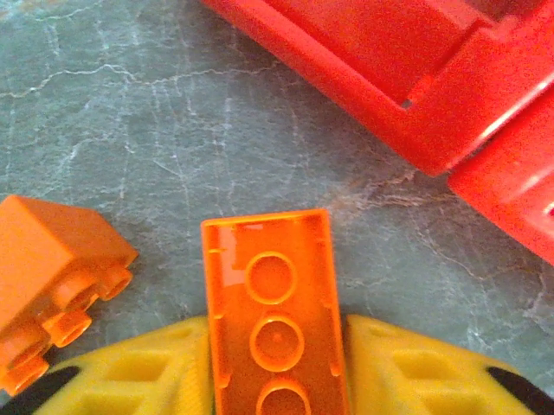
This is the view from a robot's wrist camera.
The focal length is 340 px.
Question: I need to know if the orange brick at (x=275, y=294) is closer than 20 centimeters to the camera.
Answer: Yep.

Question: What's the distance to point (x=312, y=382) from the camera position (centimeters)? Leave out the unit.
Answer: 8.4

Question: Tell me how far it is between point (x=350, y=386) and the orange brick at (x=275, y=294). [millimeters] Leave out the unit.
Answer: 31

